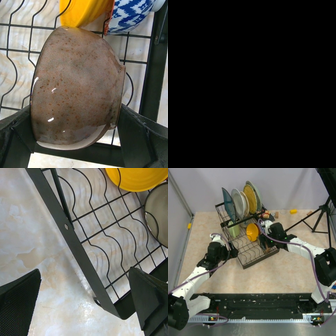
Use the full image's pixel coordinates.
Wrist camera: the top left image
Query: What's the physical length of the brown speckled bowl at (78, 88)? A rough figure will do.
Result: 10 centimeters
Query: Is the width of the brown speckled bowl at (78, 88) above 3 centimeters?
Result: yep
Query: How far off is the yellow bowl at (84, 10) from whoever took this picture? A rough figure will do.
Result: 14 centimeters
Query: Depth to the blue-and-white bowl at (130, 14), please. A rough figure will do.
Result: 15 centimeters
